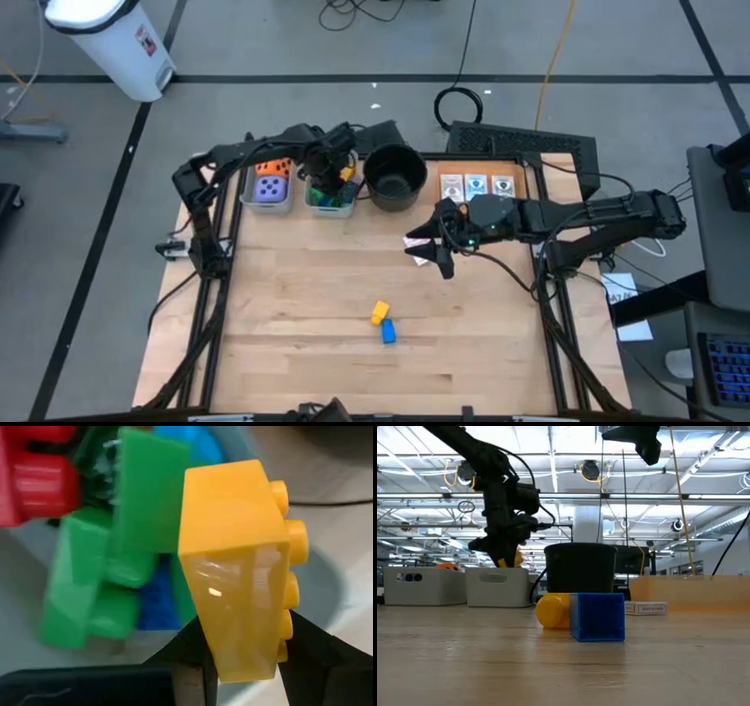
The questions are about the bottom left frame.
the yellow studded block at column 232, row 574 estimated length (cm)	7
the yellow studded block at column 232, row 574 camera range (cm)	6
